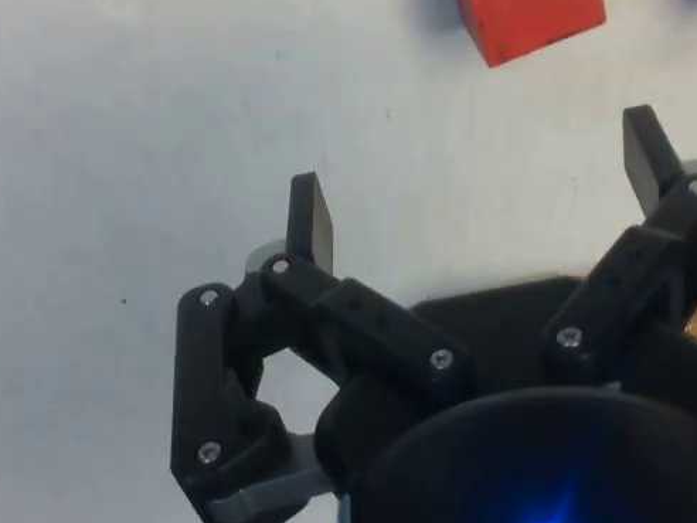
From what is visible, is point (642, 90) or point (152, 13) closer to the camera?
point (152, 13)

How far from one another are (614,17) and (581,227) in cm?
11.1

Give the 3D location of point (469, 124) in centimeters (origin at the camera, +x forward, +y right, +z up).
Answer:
(41.2, 5.8, 6.6)

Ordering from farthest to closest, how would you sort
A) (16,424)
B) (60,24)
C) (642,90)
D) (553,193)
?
(16,424), (553,193), (642,90), (60,24)

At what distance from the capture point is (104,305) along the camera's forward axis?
0.452 meters

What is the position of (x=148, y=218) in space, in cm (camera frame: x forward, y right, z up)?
(42.6, -9.8, 2.1)

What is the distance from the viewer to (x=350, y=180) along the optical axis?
16.68 inches

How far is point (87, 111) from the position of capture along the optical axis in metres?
0.392

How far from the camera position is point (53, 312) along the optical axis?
45.1 cm

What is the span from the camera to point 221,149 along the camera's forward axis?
0.408 meters

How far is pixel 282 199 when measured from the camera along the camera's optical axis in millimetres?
426

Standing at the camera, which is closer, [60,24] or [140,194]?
[60,24]

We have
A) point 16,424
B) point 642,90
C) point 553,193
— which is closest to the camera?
point 642,90

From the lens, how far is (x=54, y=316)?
453 mm

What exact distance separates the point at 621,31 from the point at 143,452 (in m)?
0.350

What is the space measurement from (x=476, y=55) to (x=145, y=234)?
0.182 metres

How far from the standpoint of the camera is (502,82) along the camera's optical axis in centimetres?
40.1

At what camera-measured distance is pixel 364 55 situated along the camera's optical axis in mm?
389

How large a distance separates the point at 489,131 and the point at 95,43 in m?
0.183

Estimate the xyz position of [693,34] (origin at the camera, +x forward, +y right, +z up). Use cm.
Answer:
(39.6, 15.8, 10.4)

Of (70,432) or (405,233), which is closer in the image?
(405,233)

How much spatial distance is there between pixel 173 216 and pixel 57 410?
0.479 ft

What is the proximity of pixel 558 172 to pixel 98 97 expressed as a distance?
222 mm
